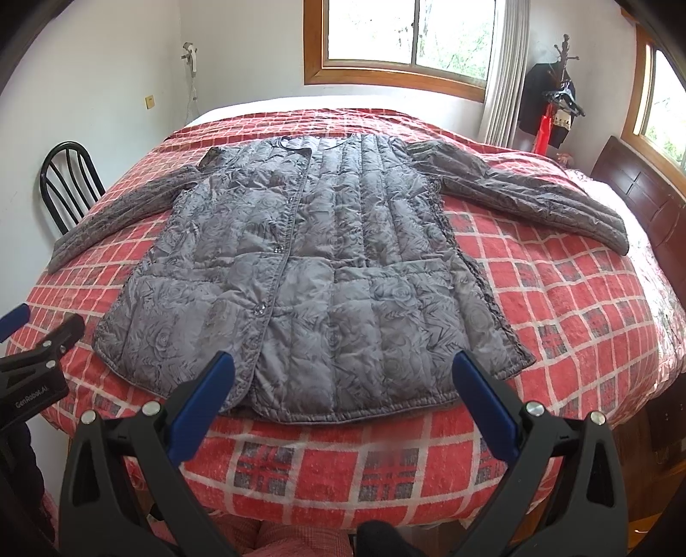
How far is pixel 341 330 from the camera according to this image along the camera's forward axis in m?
0.215

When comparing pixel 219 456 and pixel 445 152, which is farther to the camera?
pixel 445 152

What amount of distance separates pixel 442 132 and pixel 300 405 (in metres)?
0.867

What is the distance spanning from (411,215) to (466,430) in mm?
253

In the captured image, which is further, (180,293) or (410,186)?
(410,186)

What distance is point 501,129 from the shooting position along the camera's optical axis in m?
1.592

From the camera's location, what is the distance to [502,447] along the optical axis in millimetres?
61

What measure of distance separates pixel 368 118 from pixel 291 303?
0.745 m

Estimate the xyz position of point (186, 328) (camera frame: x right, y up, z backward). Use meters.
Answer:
(-0.141, -0.042, -0.203)

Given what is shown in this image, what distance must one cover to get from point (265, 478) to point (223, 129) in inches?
37.02

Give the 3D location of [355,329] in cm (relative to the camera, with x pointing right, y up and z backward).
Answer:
(0.9, -3.9, -21.3)

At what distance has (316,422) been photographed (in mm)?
172

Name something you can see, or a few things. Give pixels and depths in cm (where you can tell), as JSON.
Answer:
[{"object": "dark wooden headboard", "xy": [643, 201]}, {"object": "bed", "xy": [578, 317]}, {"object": "grey quilted jacket", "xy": [317, 279], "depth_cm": 25.3}, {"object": "coat stand", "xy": [564, 55]}]

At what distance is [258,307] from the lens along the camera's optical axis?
22.9 cm

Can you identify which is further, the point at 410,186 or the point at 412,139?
the point at 412,139

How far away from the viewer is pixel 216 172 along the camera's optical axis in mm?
431

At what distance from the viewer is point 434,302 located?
226 mm

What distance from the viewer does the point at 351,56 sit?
1459mm
